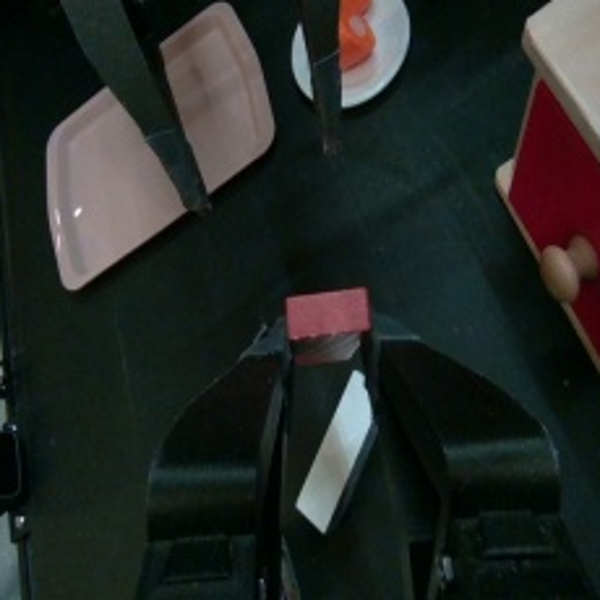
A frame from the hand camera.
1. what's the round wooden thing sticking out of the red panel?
a knob
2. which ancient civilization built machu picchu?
the inca
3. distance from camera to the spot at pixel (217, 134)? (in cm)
37.1
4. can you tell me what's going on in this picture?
a black gripper is holding a small block over a dark surface, with a tray, a plate with something orange on it, and a wooden box with a knob around it.
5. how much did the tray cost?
can't tell from the photo
